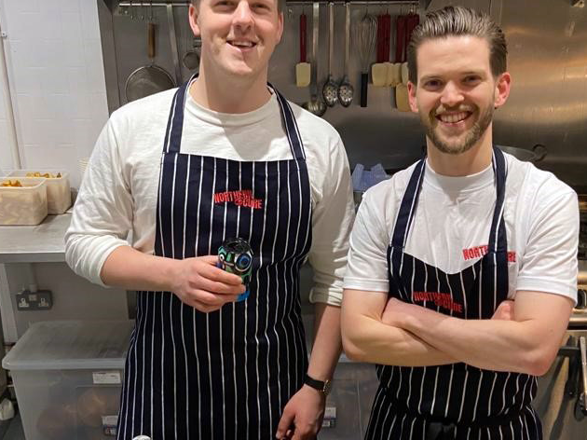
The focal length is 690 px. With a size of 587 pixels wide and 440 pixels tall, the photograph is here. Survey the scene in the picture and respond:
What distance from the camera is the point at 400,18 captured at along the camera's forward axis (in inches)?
112

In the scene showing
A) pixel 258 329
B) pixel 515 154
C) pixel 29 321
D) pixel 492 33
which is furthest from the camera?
pixel 29 321

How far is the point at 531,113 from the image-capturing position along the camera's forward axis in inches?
118

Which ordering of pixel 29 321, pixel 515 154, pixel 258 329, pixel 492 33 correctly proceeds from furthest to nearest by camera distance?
pixel 29 321 → pixel 515 154 → pixel 258 329 → pixel 492 33

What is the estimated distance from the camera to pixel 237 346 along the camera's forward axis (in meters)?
1.56

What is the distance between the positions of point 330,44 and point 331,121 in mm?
326

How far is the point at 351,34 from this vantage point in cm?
292

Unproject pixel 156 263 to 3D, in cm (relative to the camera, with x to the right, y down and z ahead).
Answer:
(-28, 9, 141)

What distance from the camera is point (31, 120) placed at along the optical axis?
300 cm

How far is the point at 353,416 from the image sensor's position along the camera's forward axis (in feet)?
9.52

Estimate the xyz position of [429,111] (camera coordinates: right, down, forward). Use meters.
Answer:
(0.25, -0.20, 1.30)

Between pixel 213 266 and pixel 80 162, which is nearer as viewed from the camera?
pixel 213 266

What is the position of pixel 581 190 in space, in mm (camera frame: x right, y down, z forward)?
(1273, -128, 3042)

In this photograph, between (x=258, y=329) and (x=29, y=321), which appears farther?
(x=29, y=321)

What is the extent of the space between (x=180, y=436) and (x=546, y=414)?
4.68 feet

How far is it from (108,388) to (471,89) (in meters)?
2.11

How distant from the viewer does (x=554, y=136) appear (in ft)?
9.88

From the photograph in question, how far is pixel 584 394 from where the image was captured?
87.8 inches

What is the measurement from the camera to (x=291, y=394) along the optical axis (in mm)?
1618

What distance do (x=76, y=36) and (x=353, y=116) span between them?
1199 mm

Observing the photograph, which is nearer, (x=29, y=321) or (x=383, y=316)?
(x=383, y=316)

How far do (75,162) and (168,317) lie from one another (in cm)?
171

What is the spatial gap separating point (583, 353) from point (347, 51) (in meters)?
1.51
